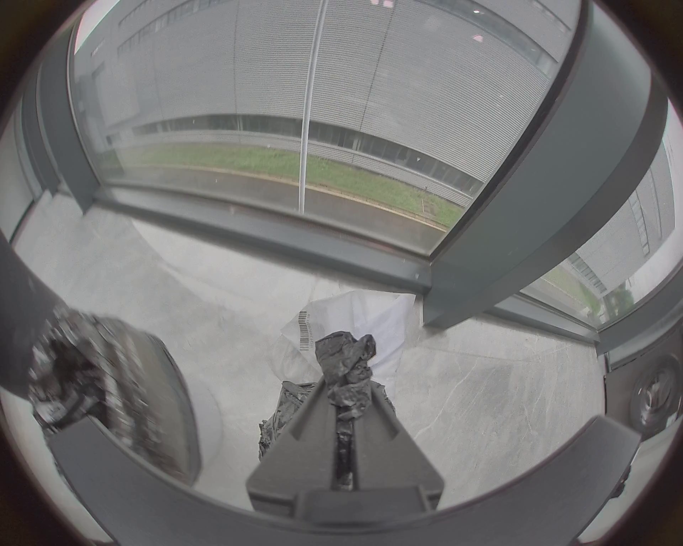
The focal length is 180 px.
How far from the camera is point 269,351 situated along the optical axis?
1.067ft

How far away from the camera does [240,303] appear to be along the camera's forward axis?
1.186 feet

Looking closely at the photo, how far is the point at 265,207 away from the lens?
16.63 inches

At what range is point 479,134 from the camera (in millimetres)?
198

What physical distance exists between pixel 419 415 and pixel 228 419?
0.36 metres

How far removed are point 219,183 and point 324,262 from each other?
0.33 metres

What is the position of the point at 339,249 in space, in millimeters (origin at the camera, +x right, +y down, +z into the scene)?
(-3, -55, 416)

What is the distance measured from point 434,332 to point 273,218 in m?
0.48

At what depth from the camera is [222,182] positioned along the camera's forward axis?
0.38 metres

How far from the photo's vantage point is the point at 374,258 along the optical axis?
417 mm

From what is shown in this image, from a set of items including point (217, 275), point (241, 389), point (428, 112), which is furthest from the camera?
point (217, 275)

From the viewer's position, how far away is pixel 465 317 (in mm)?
333

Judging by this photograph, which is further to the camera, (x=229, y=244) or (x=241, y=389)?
(x=229, y=244)

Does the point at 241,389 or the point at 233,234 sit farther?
the point at 233,234

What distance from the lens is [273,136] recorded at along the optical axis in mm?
278

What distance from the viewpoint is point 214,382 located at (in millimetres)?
272

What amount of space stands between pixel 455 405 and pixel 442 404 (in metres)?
0.04

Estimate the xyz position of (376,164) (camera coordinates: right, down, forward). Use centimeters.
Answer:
(6.3, -19.0, 29.1)

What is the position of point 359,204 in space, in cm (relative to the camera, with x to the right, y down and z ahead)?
(3.9, -14.2, 36.7)

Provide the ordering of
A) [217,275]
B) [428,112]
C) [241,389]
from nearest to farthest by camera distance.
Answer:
[428,112], [241,389], [217,275]

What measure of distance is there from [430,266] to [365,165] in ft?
0.92

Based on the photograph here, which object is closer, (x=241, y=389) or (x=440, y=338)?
(x=241, y=389)

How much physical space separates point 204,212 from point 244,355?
377 mm
